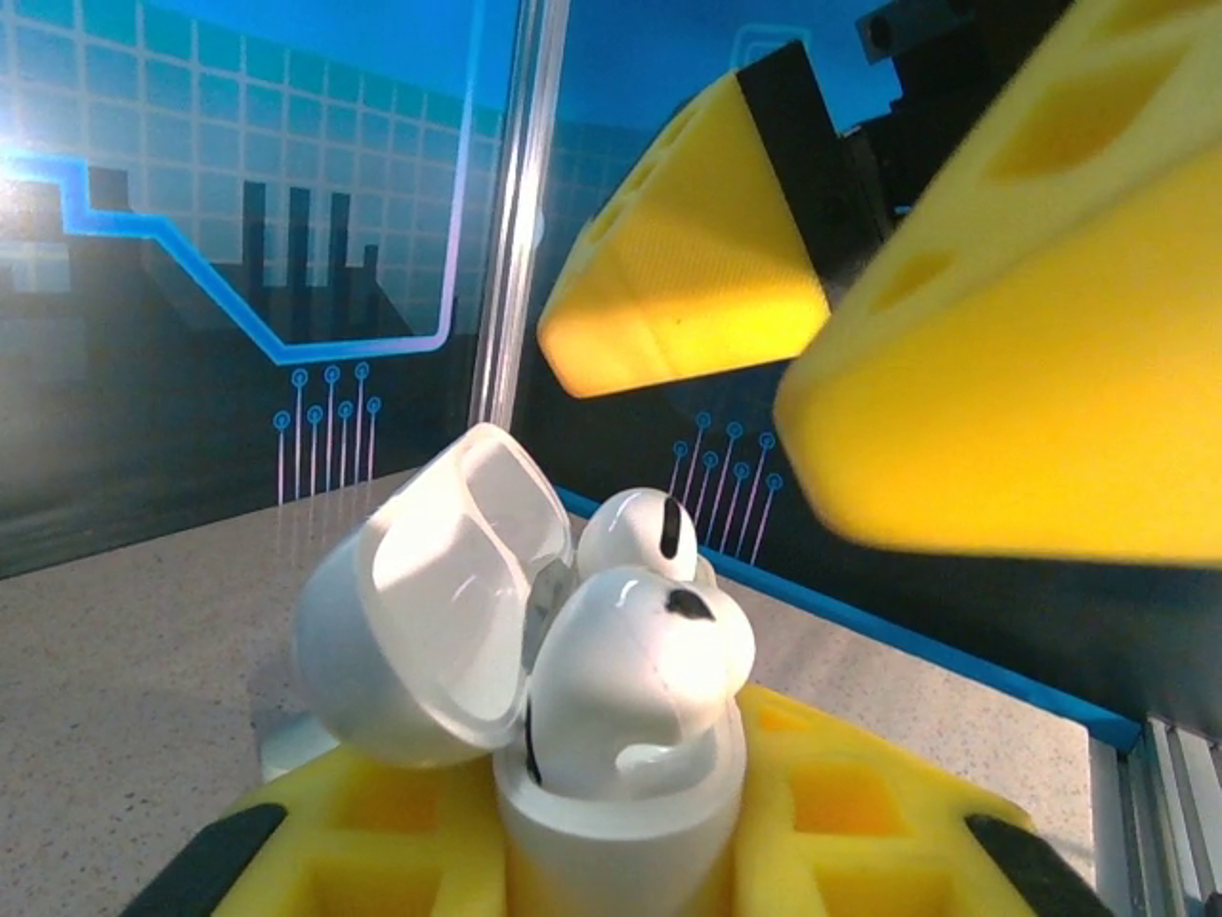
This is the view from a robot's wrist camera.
Before I do anything, I need to know how wide the white earbud @ (646, 654) is. Tell me briefly.
That'd be about 1.5cm.
Need depth of the lid from the camera. Tell me briefly.
Its depth is about 5.7cm.
Need depth of the white earbud @ (646, 654) from the camera. Tell me briefly.
About 5.7cm.
